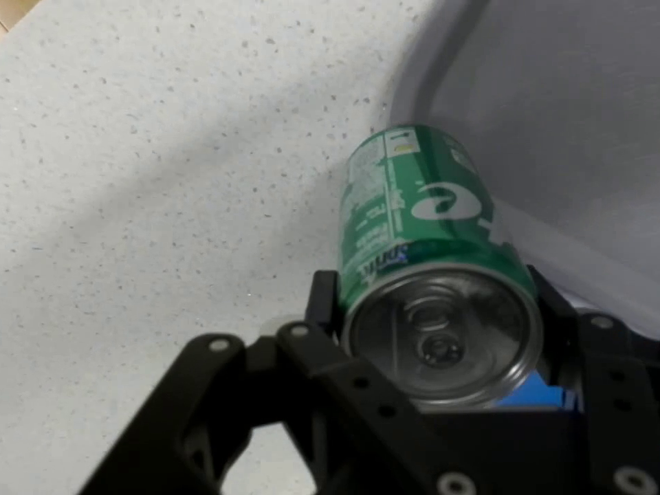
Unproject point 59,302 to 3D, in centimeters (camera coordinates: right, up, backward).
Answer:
(-17.2, -3.5, -32.1)

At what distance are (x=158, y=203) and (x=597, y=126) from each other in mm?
224

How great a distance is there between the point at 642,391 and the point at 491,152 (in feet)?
0.550

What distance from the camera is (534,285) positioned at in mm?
139

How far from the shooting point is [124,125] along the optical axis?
25.8 centimetres

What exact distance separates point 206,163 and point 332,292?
14.0 centimetres

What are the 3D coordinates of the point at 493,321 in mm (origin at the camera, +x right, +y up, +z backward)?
(45, -21, -140)

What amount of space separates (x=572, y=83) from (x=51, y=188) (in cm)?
27.2

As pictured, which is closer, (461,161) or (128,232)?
(461,161)

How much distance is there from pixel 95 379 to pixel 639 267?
34.4cm

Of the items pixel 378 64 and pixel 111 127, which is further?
pixel 111 127

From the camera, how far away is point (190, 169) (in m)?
0.265

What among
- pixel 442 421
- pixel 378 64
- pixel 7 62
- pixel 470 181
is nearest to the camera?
pixel 442 421

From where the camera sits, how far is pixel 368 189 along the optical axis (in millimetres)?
173

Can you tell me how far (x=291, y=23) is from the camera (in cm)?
22.4

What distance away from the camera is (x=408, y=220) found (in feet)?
0.481

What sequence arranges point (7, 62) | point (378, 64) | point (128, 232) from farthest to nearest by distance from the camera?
point (128, 232)
point (7, 62)
point (378, 64)

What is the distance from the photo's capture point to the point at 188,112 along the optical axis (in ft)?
0.821

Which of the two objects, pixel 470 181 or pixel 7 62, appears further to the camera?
pixel 7 62

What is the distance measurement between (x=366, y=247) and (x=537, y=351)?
56 mm

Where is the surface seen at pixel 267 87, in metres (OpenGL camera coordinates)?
(-0.030, 0.077, -0.239)

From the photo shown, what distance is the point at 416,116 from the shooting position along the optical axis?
22.4 cm

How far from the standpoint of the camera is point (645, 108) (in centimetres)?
22.1
